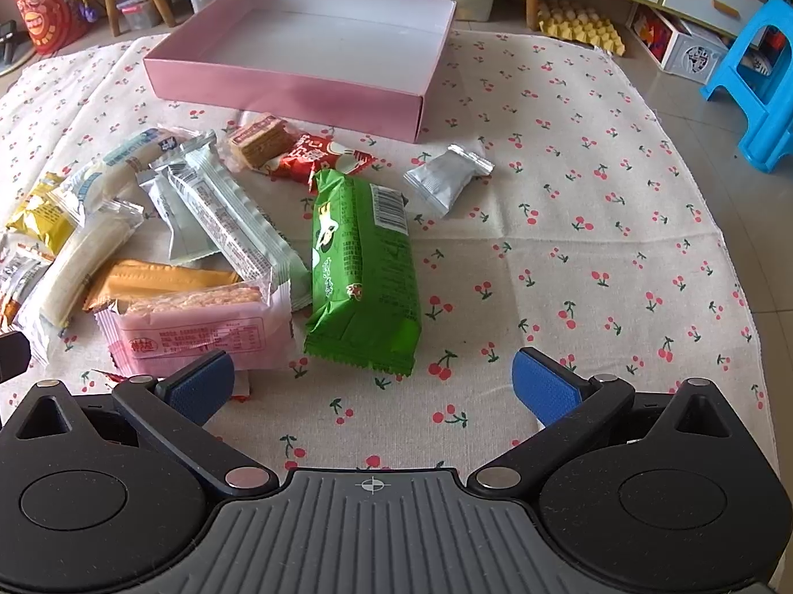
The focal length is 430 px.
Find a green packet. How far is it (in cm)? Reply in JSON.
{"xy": [366, 269], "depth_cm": 20.0}
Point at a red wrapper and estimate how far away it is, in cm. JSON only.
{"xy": [324, 156], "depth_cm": 27.6}
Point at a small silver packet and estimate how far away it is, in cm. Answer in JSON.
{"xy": [446, 177], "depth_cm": 28.3}
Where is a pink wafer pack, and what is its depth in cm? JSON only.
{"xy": [198, 326], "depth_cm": 18.5}
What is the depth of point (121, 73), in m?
0.387
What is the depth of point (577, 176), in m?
0.309
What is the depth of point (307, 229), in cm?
27.5
